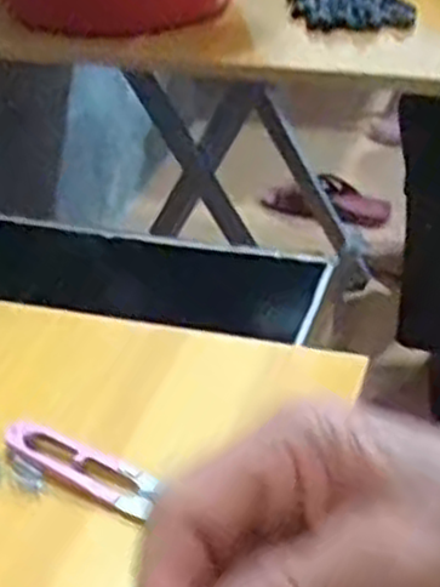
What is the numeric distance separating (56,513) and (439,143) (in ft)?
2.343

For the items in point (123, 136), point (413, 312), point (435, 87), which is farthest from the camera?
point (123, 136)

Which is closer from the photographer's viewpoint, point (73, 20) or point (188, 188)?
point (73, 20)

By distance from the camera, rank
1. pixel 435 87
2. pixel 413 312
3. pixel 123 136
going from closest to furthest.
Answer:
pixel 435 87 → pixel 413 312 → pixel 123 136

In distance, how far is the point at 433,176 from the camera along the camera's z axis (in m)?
0.989

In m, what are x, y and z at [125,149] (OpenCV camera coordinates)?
(-0.164, -0.246, 1.571)

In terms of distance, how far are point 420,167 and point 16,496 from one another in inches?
28.04

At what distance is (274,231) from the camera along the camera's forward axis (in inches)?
63.20

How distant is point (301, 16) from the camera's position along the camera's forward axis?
0.929m

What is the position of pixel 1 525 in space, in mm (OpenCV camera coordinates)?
(-96, 101, 377)

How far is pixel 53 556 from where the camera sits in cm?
36.2

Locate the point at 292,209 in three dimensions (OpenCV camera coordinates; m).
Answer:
(0.134, -0.152, 1.648)

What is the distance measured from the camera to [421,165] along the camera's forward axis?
3.233 feet

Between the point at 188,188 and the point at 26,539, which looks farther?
the point at 188,188

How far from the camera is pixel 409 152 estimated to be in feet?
3.239

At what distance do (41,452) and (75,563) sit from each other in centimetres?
6.3

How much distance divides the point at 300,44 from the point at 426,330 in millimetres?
369

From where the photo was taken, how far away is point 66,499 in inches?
15.17

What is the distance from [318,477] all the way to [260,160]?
1406mm

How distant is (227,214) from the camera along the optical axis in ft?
3.678

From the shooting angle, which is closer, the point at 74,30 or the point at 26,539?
the point at 26,539

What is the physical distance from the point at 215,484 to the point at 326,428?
33mm

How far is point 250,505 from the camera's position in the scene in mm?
229
